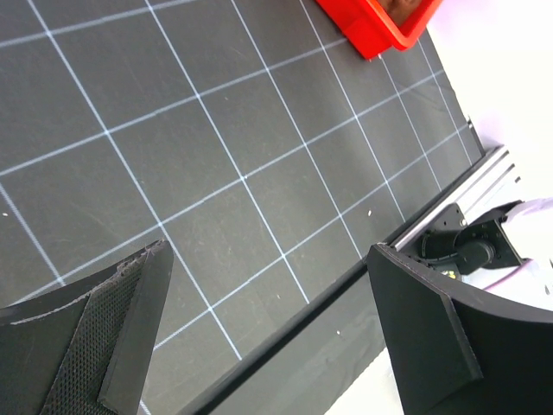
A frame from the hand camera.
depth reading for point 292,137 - 44.7 cm.
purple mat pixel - No purple mat visible.
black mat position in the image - 215,129
